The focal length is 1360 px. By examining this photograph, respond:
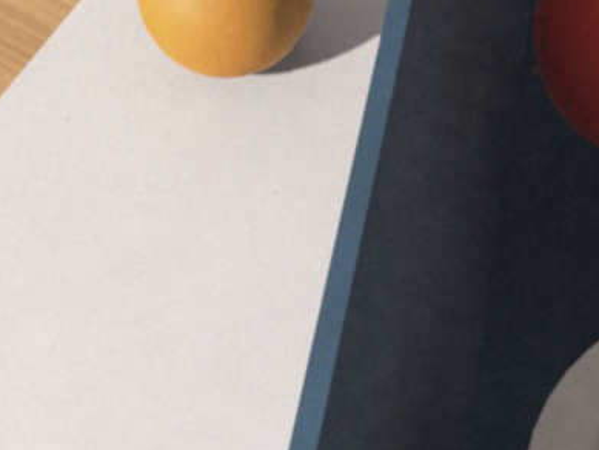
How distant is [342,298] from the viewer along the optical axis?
0.26 metres

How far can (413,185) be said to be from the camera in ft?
1.04

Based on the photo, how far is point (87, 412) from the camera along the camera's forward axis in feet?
1.65

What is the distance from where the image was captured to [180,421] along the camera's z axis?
1.623 feet
